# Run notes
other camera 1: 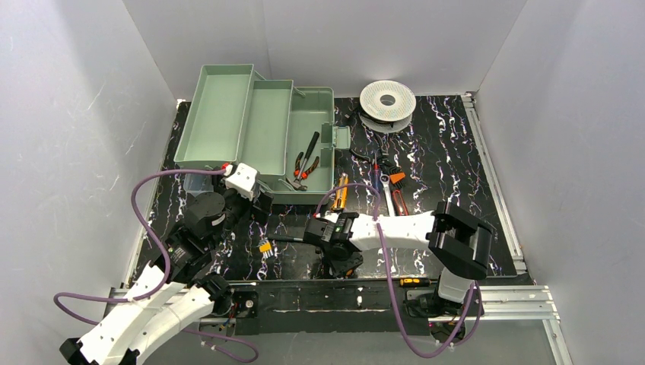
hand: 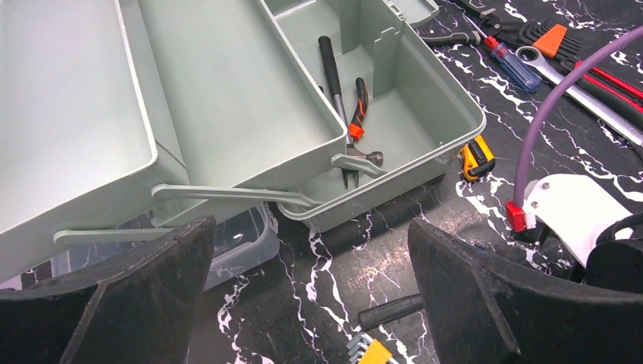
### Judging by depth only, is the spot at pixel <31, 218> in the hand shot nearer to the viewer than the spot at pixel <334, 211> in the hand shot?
Yes

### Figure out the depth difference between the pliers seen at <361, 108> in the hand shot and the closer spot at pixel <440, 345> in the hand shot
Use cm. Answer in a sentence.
The offset in depth of the pliers seen at <361, 108> in the hand shot relative to the spot at pixel <440, 345> in the hand shot is 32.7 cm.

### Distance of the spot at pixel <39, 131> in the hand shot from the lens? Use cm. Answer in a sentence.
Relative to the camera, the spot at pixel <39, 131> in the hand shot sits at a depth of 28.3 cm.

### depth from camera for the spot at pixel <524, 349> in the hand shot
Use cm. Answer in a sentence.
The range from the camera to the spot at pixel <524, 349> in the hand shot is 6.8 cm.

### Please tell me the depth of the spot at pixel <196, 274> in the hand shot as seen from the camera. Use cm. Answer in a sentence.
In camera coordinates, the spot at pixel <196, 274> in the hand shot has a depth of 12.7 cm.

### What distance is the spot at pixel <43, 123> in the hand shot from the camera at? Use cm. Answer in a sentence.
From the lens, the spot at pixel <43, 123> in the hand shot is about 28.7 cm away.

